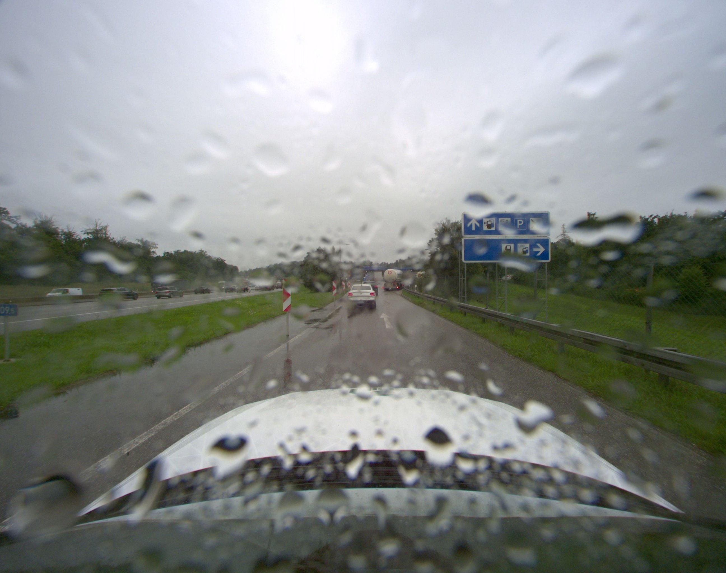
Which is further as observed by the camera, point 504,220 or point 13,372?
point 504,220

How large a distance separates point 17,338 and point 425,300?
63.0 ft

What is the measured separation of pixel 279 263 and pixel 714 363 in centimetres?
3386

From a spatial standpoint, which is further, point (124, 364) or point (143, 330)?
point (143, 330)

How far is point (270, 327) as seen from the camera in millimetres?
8296

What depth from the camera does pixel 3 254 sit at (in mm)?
65266

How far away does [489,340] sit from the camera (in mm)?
7321

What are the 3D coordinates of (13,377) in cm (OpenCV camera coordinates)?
(-601, 156, 460)

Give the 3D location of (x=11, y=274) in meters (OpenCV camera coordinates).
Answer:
(-79.06, -2.37, 60.14)

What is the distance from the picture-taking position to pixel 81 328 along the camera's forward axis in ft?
28.5

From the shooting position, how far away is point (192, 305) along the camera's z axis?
17.6m

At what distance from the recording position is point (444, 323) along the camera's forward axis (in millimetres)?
10576

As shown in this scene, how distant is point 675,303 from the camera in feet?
128

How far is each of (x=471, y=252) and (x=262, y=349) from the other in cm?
1091

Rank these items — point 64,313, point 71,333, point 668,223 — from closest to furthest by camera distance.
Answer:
1. point 64,313
2. point 71,333
3. point 668,223

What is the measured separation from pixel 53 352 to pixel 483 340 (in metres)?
10.4

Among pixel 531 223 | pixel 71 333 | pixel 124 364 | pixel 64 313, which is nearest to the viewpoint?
pixel 124 364

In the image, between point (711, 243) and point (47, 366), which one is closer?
point (47, 366)

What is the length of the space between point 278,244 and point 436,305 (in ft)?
38.0

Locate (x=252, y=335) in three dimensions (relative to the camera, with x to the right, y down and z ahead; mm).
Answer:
(-3457, 1485, 8100)

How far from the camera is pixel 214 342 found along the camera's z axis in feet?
26.6

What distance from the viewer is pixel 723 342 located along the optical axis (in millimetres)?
25748

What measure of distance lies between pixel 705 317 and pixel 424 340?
48.7 metres
